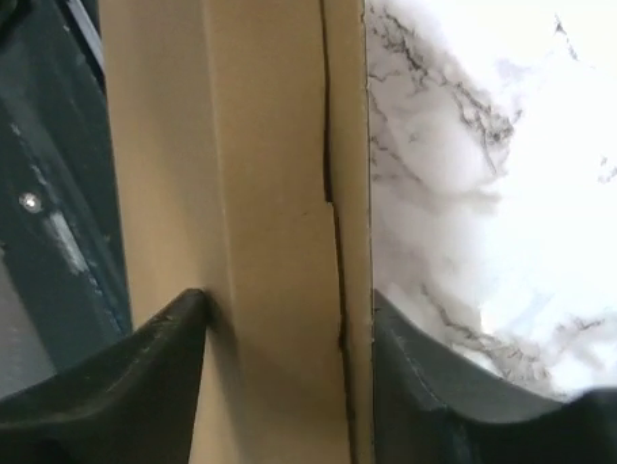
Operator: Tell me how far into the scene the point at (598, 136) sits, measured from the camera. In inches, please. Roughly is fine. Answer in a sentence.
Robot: Looking through the camera, the point at (598, 136) is about 7 in away.
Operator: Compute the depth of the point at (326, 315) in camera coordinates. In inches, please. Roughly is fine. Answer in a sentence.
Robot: Measured from the camera, the point at (326, 315) is 5 in away.
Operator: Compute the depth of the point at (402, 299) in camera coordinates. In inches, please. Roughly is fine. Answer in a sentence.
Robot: The z-distance from the camera to the point at (402, 299) is 9 in.
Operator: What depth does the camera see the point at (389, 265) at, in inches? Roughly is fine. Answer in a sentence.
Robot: From the viewpoint of this photo, the point at (389, 265) is 9 in away.
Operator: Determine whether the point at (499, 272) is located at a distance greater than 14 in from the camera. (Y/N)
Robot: N.
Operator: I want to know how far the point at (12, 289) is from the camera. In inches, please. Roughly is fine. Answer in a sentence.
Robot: The distance between the lens and the point at (12, 289) is 12 in.
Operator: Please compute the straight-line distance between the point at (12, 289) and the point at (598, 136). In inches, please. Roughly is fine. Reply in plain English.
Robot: Straight-line distance, the point at (12, 289) to the point at (598, 136): 12 in.
